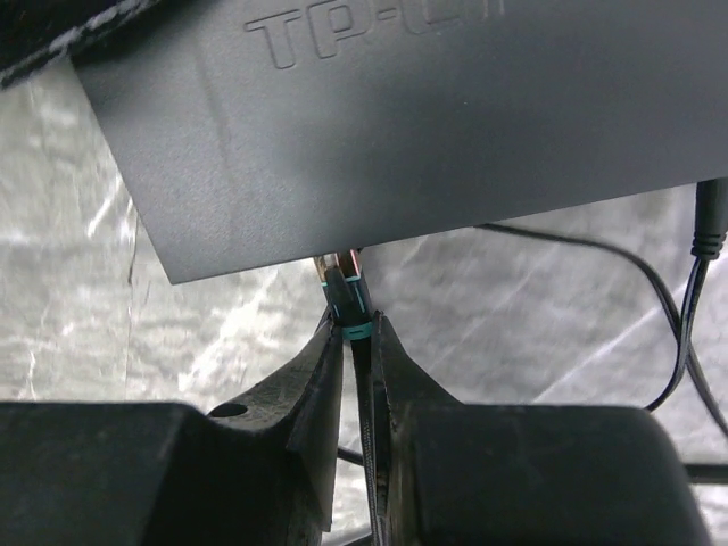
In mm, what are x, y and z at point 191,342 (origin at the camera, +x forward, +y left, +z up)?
(157, 64, -25)

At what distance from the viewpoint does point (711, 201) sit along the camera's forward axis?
0.389 ft

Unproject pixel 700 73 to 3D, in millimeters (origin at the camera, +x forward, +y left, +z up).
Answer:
(94, -70, 42)

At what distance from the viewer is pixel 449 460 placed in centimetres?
3.1

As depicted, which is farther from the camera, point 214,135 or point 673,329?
point 673,329

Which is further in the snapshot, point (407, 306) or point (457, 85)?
point (407, 306)

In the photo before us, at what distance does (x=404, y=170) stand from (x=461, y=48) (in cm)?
2.9

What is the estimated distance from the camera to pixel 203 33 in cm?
9.3

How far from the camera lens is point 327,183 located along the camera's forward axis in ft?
0.354

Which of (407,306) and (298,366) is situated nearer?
(298,366)

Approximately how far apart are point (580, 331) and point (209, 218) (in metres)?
0.122

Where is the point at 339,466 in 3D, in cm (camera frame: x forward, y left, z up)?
(8.8, 0.7, -3.9)

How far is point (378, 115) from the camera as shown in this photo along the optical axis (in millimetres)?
101

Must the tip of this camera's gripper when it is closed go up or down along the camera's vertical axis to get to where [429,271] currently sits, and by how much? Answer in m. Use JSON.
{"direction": "up", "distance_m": 0.018}

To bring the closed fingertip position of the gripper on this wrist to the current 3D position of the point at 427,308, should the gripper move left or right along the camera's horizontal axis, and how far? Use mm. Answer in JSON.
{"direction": "right", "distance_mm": 23}

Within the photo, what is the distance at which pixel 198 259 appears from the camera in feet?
0.379

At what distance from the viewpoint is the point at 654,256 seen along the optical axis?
0.138 m

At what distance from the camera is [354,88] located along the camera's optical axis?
98 mm

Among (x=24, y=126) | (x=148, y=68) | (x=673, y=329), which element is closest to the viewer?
(x=148, y=68)

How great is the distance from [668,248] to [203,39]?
0.140 metres

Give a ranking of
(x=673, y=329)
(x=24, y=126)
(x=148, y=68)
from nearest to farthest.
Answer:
1. (x=148, y=68)
2. (x=24, y=126)
3. (x=673, y=329)

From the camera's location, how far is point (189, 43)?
9.4cm

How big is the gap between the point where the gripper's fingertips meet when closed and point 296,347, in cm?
2.4

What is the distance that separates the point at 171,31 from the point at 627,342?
0.160 metres

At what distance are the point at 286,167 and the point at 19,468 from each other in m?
0.085

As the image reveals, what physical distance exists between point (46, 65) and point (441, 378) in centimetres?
13.8

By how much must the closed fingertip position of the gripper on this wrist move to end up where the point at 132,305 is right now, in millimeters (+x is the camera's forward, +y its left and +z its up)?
(2, 77, 7)
